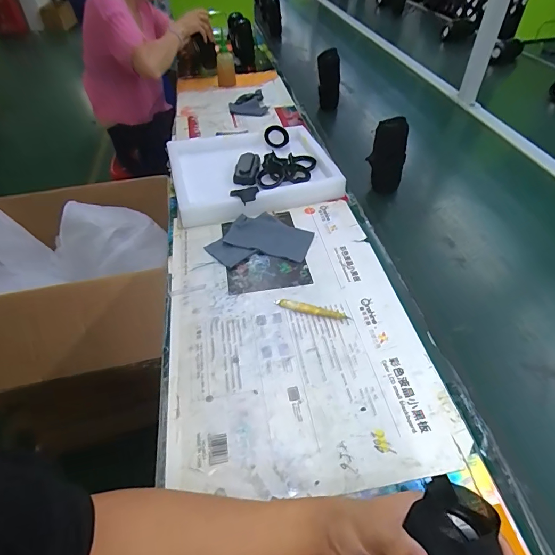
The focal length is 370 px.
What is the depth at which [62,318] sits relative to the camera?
0.738 metres

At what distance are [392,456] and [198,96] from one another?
46.74 inches

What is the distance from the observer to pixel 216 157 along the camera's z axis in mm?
927

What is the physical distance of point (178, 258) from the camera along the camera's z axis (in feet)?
2.276

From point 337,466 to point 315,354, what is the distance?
0.154 meters

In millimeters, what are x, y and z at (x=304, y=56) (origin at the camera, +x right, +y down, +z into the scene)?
(131, -1055, 1785)

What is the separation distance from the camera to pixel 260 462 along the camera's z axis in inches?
17.40

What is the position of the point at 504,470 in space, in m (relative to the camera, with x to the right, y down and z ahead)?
(0.260, 0.221, 0.428)

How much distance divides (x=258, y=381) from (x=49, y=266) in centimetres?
79.7

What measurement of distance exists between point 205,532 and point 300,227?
20.75 inches

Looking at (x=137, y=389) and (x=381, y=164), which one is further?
(x=137, y=389)

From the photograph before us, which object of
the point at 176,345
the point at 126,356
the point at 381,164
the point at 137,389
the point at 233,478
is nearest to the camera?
the point at 233,478

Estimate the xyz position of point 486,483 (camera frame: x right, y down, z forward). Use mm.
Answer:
(236, 233, 421)

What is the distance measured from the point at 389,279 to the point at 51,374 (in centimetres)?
66.7

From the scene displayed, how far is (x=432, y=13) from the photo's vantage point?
7.101ft

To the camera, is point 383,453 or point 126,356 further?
point 126,356

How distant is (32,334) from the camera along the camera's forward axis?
731 millimetres

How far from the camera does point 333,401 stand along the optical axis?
0.493 m

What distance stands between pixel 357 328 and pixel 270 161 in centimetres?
46.9

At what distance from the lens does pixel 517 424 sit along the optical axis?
52.6 cm

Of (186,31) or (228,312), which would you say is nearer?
(228,312)

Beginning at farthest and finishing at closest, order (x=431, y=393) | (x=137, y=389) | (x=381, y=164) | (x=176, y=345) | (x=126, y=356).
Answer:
1. (x=137, y=389)
2. (x=381, y=164)
3. (x=126, y=356)
4. (x=176, y=345)
5. (x=431, y=393)

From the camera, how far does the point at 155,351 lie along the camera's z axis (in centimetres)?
74.9
